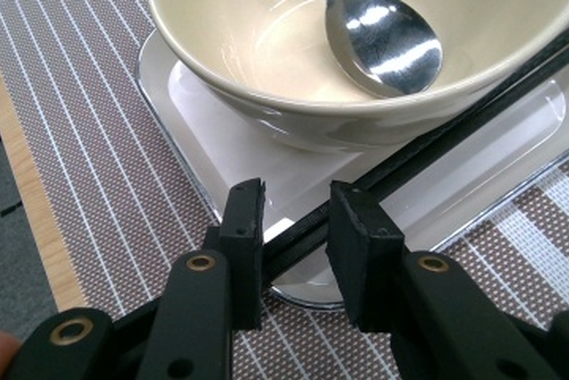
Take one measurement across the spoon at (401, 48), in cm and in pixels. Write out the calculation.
True span ≈ 4.0 cm
Opposite edges: (332, 48), (440, 48)
Span in pixels = 440 − 332 = 108 px
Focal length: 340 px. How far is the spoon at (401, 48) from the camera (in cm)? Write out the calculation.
Depth = focal length × true span / span in pixels = 340 × 4.0 / 108 = 12.6 cm
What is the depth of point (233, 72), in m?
0.137
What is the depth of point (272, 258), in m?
0.100
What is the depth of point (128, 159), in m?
0.163
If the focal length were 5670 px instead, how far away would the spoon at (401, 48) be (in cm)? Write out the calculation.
Depth = focal length × true span / span in pixels = 5670 × 4.0 / 108 = 210.0 cm
